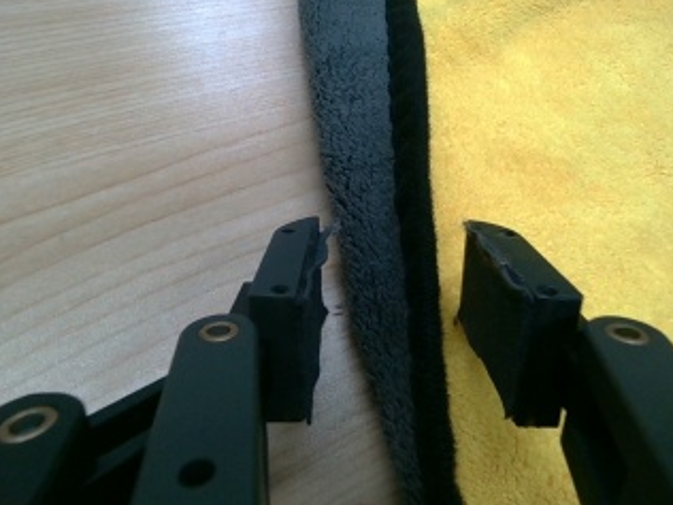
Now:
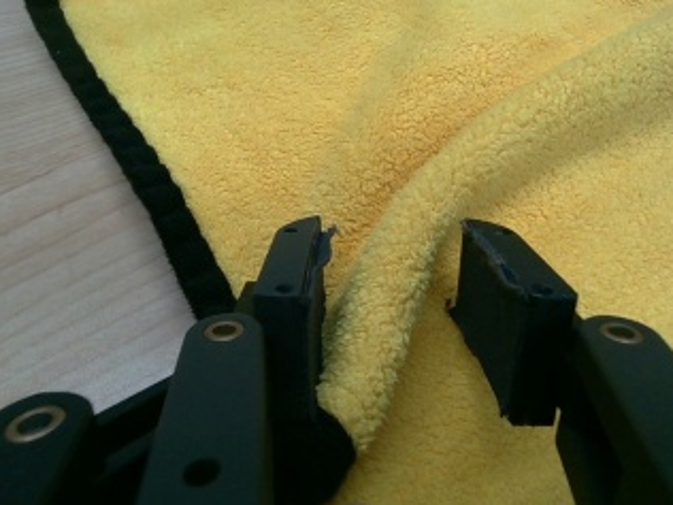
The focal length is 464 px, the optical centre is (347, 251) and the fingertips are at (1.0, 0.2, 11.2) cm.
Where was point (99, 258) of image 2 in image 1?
[33, 292]
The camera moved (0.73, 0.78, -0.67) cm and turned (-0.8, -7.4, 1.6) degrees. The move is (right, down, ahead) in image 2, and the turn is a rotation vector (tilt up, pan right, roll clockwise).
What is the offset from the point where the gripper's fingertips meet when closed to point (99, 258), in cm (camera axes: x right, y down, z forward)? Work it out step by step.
In image 1: (33, 292)
Lens distortion: small
With the camera's turn undone = (33, 292) rotated by (0.8, 7.4, -1.6) degrees = (115, 290)
Disparity in y = 290 - 258 = 32 px
Pixels from centre = 290 - 251 = 39 px
Depth = (focal length * move down - pixels from centre * move ahead) / disparity = (464 * 0.78 - 39 * (-0.67)) / 32 = (361.92 - (-26.13)) / 32 = 388.05 / 32 = 12.1 cm
Right of the camera = (x - centre x) * depth / focal length = (99 - 347) * 12.1 / 464 = -6.5 cm
Down from the camera = (y - centre y) * depth / focal length = (258 - 251) * 12.1 / 464 = 0.2 cm
Offset = (right, down, depth) - fingertips = (-6.5, 0.2, 12.1) - (1.0, 0.2, 11.2) = (-7.5, 0.0, 0.9) cm
Between the fingers? no
